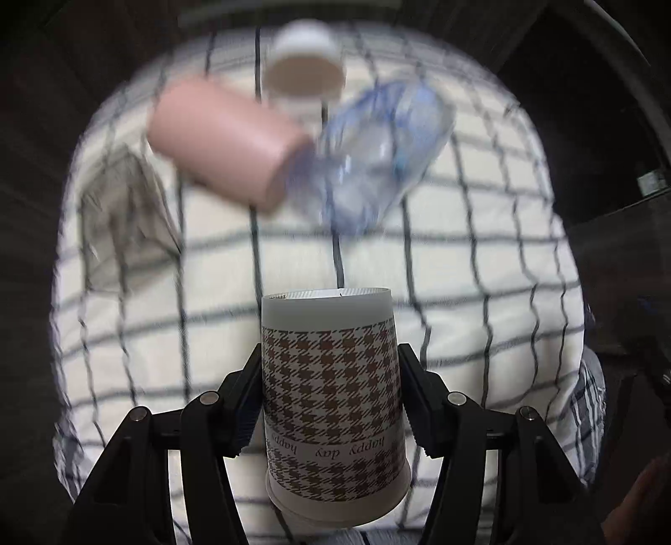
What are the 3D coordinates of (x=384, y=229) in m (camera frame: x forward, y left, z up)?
(0.184, -0.038, 0.041)

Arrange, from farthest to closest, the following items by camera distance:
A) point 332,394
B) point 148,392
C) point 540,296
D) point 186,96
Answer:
point 540,296 > point 148,392 > point 186,96 > point 332,394

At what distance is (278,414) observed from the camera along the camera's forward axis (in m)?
0.083

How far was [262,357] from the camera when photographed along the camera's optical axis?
0.311ft

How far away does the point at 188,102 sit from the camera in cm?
11.3

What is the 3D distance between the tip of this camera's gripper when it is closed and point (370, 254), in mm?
80

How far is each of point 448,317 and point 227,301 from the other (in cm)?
16.1

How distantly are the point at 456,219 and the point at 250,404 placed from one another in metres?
0.195

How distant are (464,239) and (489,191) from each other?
0.064m

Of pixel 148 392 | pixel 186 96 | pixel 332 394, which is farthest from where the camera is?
pixel 148 392

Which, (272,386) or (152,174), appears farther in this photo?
(152,174)

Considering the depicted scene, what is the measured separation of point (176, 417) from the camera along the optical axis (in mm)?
69

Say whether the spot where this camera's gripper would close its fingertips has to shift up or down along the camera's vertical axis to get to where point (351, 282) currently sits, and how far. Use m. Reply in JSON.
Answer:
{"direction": "up", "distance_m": 0.036}

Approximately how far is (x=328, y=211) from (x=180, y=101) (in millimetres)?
126

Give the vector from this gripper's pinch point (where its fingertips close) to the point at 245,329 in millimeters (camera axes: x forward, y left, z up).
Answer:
(36, 59, 4)

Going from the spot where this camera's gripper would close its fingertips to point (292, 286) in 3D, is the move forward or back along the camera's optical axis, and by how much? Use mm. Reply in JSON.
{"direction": "forward", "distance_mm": 43}

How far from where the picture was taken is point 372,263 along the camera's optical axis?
0.180 meters

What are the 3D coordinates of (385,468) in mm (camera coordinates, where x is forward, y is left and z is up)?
(79, -20, -70)

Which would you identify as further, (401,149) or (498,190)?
(498,190)

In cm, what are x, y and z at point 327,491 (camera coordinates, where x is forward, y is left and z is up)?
(7.3, 0.2, -7.8)

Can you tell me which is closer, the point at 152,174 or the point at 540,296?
the point at 152,174

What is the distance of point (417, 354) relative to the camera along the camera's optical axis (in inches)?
6.79

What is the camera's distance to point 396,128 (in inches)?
4.78

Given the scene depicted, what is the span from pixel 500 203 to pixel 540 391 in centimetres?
18.8

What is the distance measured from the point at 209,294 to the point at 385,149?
147 millimetres

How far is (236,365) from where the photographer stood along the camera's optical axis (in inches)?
6.39

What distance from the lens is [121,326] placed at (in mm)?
155
